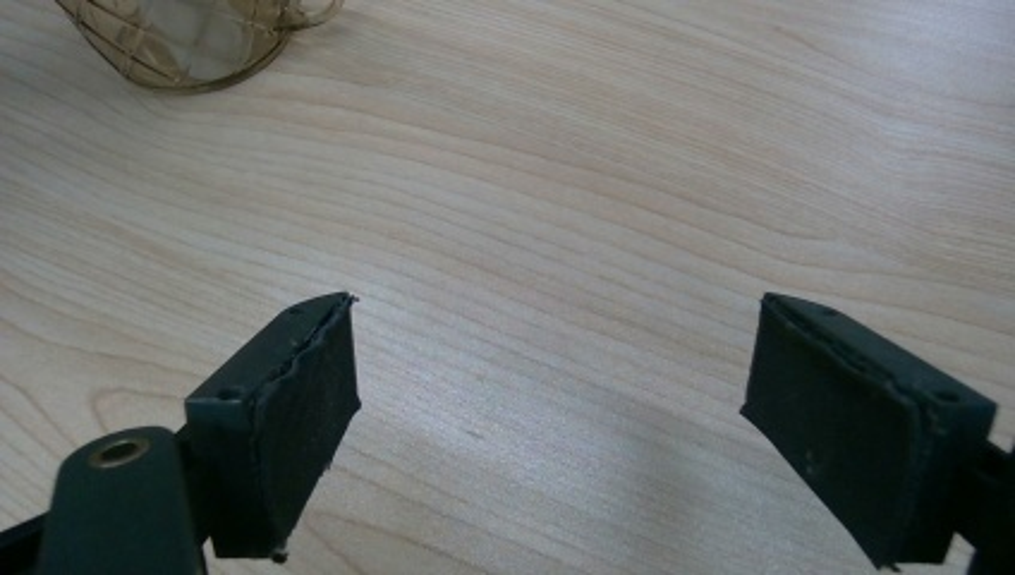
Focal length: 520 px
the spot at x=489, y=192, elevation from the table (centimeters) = 0
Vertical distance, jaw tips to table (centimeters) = 3
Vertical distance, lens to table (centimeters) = 13
